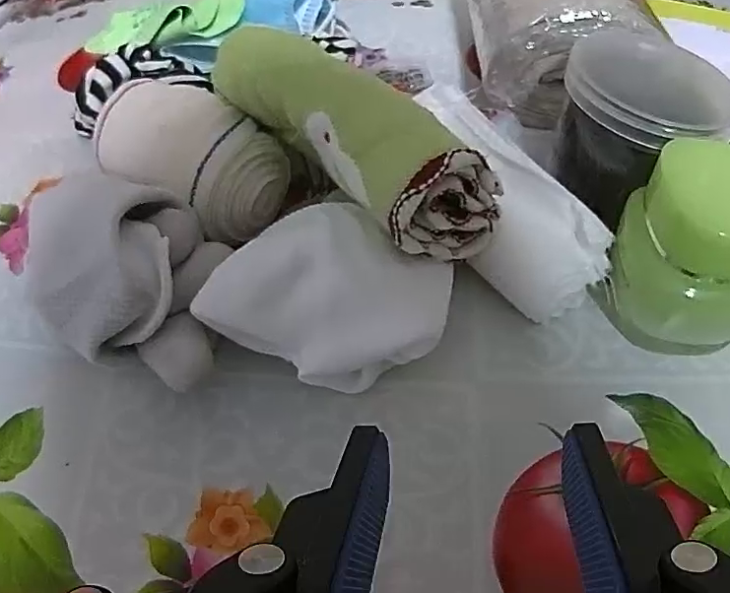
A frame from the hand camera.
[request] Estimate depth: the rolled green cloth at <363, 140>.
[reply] 16.0 centimetres
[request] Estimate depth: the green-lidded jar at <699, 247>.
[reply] 15.2 centimetres
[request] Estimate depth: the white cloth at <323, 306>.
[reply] 16.8 centimetres
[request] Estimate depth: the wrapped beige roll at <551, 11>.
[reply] 22.7 centimetres
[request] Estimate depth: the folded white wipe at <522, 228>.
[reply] 19.6 centimetres
